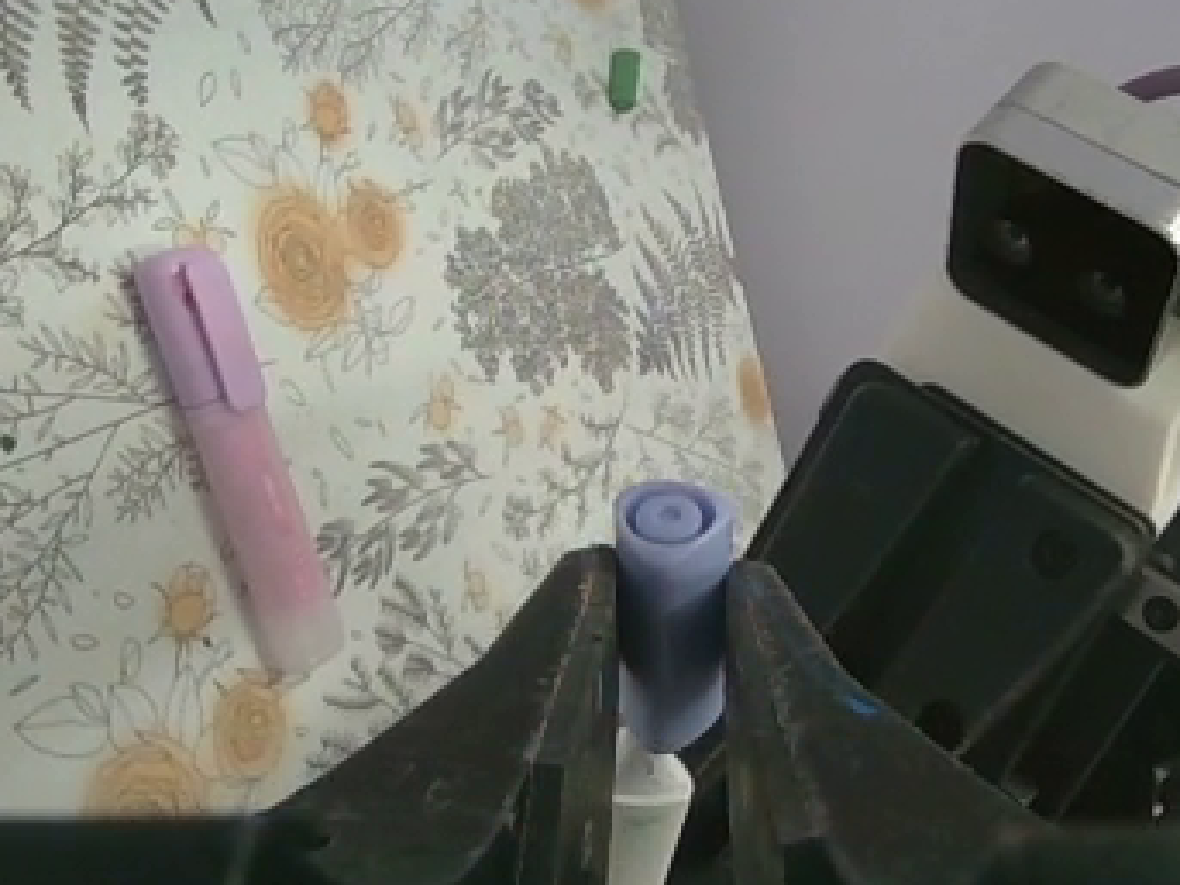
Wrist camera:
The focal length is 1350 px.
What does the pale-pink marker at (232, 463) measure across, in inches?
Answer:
Just about 0.8 inches.
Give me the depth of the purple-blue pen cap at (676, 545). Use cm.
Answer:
Roughly 13.4 centimeters.
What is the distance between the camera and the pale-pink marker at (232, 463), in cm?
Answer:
Maybe 35.5 centimeters.
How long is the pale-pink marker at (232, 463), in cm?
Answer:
I'd say 11.9 centimeters.
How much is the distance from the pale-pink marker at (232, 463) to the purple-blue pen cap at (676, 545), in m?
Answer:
Estimated: 0.251 meters.
